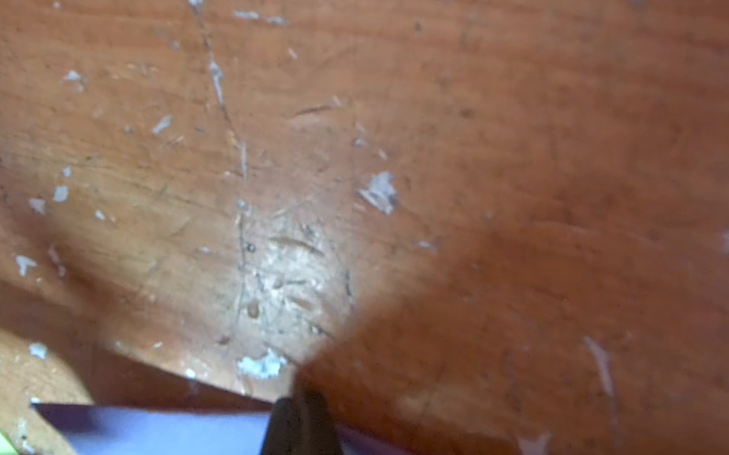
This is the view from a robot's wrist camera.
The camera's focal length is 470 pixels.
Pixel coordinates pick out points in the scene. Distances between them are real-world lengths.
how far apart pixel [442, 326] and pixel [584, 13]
5.2cm
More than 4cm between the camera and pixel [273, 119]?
Yes
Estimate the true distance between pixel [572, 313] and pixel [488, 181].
2.4cm
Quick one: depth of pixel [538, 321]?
8.5cm
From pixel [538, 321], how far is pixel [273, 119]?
5.5cm
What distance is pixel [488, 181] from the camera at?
7.8cm
